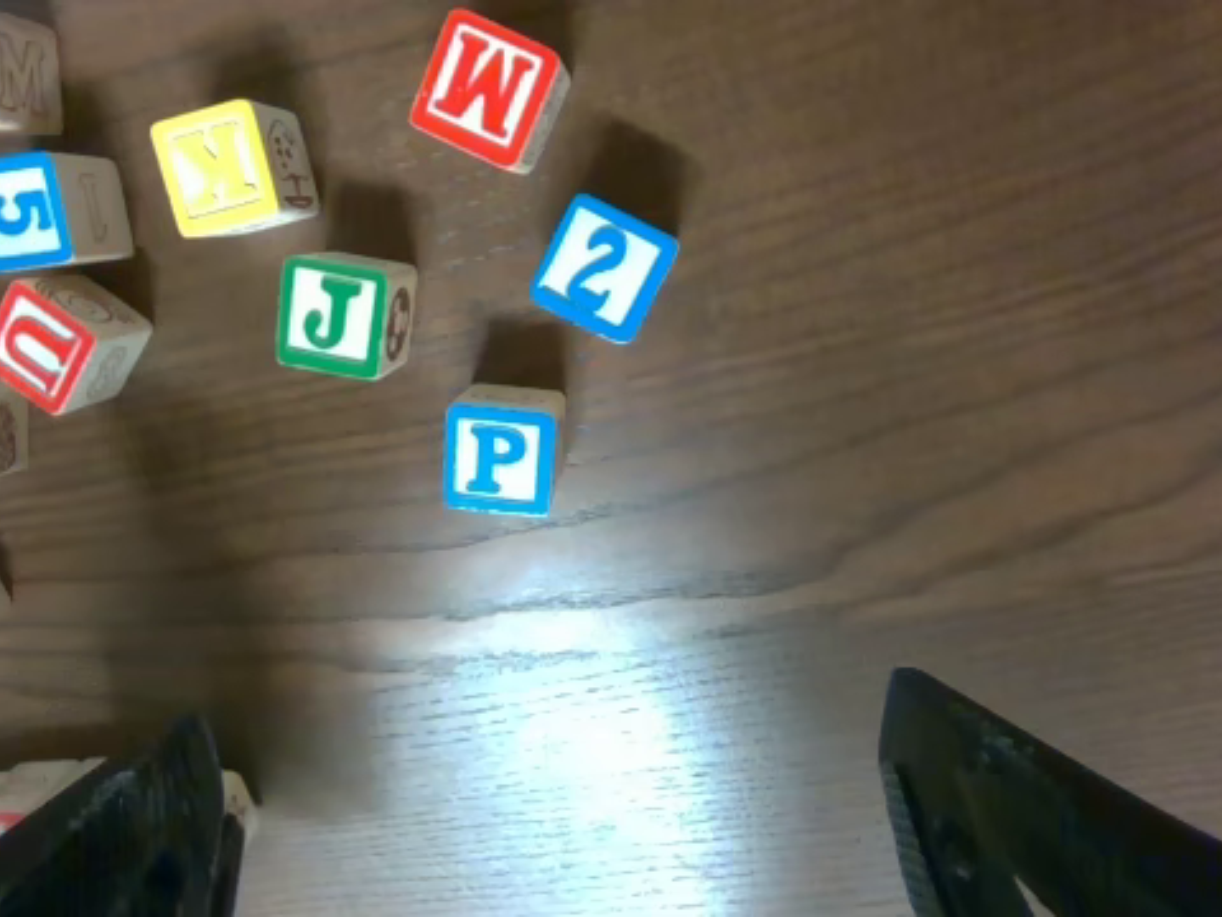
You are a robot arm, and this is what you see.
Compared to 81 mm, is the yellow-faced cube @ (232, 154) wider?
No.
Depth of the yellow-faced cube @ (232, 154) from the viewer, in millimetres?
The distance between the lens and the yellow-faced cube @ (232, 154) is 216 mm.
